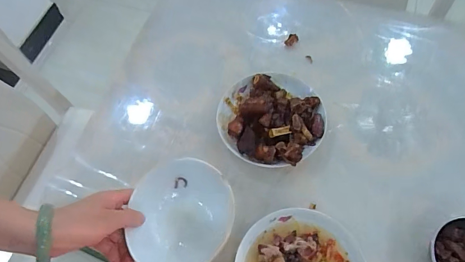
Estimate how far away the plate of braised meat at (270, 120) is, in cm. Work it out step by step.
Endpoints: (215, 120), (326, 120)
True size ≈ 17.5 cm
Apparent size = 326 − 215 = 111 px
Focal length ≈ 350 px
Depth = focal length × true size / apparent size = 350 × 17.5 / 111 = 55.2 cm
